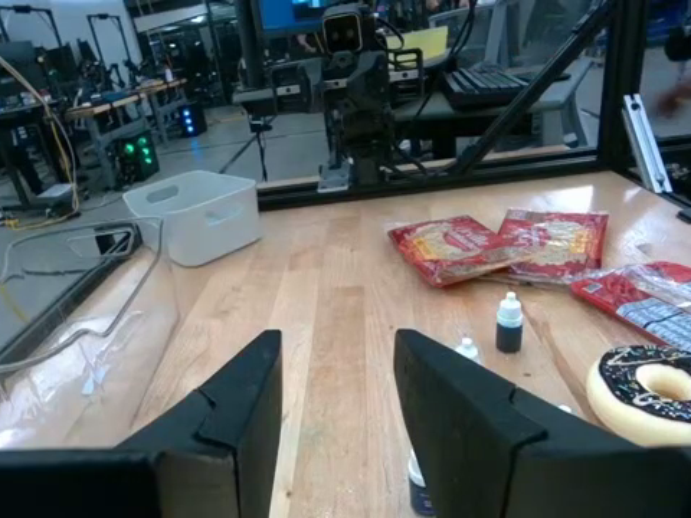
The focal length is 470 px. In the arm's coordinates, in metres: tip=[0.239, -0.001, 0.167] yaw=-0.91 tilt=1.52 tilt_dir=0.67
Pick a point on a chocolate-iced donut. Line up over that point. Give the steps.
Chocolate-iced donut: pixel (668, 397)
Going straight down, the gripper lands: below the picture
Error right in the picture ~ 0.192 m
Error up in the picture ~ 0.128 m
Picture right, in the arm's axes = (cos(yaw), sin(yaw)) = (cos(-0.91), sin(-0.91)) = (0.614, -0.790)
Picture up, in the arm's axes = (-sin(yaw), cos(yaw)) = (0.790, 0.614)
Move = error right * picture right + error up * picture up = 0.192 * (0.614, -0.790) + 0.128 * (0.790, 0.614) = (0.219, -0.073) m
Target = tip + move = (0.239, -0.001) + (0.219, -0.073) = (0.458, -0.074) m
Distance to move = sqrt(0.219**2 + (-0.073)**2) = 0.231 m
Lined up already (within 0.02 m)? 0.231 >= 0.02, so no
